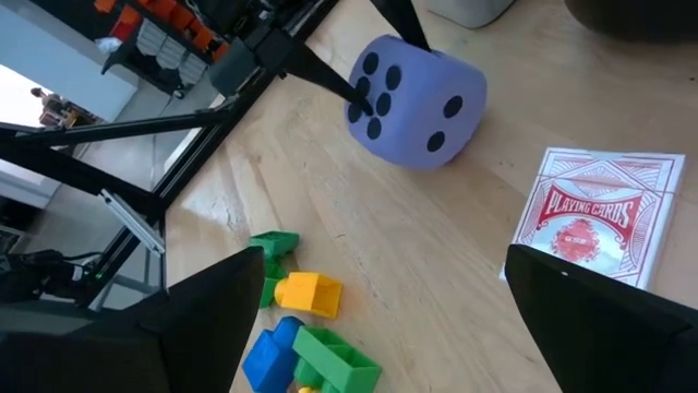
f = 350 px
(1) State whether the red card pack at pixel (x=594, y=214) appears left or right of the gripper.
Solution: right
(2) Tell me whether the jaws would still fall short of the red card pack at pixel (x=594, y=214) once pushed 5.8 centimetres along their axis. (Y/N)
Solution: Y
